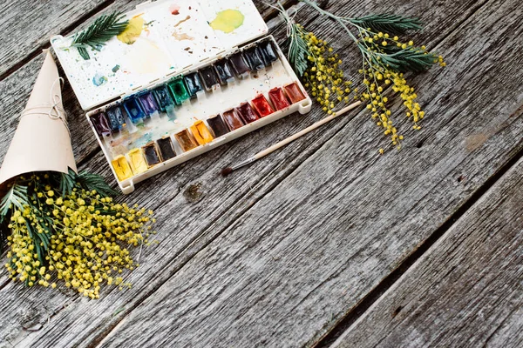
- the fluffy yellow blossom at (75, 240) → the row of paint pan at (206, 131) length (centimetres): 16.2
- the row of paint pan at (206, 131) estimated length (centimetres): 19.7
- width of the paintbrush (centimetres): 0.5
- object width the fluffy yellow blossom at (75, 240) (centimetres): 13.2
- viewer distance to the row of paint pan at (206, 131) (centimetres): 82.3
